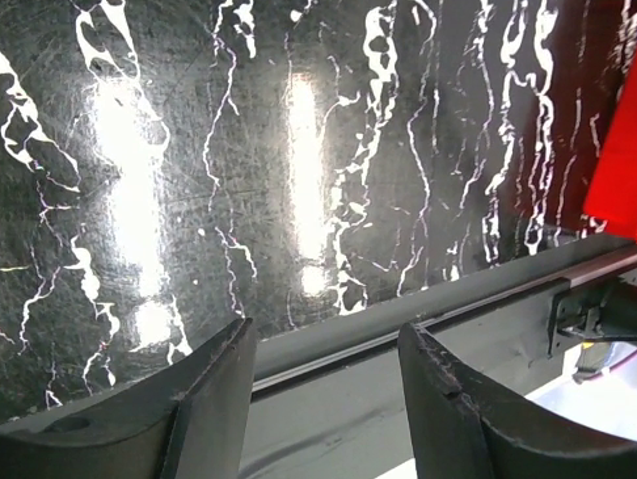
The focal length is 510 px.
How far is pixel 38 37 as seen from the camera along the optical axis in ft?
0.761

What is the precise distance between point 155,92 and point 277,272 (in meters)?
0.129

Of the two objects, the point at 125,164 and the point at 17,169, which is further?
the point at 125,164

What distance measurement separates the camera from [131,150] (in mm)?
264

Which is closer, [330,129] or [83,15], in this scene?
[83,15]

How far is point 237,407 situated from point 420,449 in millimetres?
44

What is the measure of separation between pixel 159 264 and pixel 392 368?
21.2cm

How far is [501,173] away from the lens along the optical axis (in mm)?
424

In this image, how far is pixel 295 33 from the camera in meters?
0.296

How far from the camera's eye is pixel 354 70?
323 millimetres

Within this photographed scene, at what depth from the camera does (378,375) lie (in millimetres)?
402

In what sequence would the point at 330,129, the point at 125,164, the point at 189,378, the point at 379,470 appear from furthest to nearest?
the point at 379,470 > the point at 330,129 > the point at 125,164 > the point at 189,378

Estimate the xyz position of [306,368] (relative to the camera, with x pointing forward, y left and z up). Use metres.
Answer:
(0.364, 0.009, -0.092)

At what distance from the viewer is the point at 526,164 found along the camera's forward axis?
0.439 m

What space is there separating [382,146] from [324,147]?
0.047 metres

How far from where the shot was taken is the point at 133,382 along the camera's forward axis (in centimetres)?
29.4

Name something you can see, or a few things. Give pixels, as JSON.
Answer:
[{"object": "grey rail", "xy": [437, 324]}]

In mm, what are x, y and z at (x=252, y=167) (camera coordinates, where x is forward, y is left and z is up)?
(302, 38, 42)
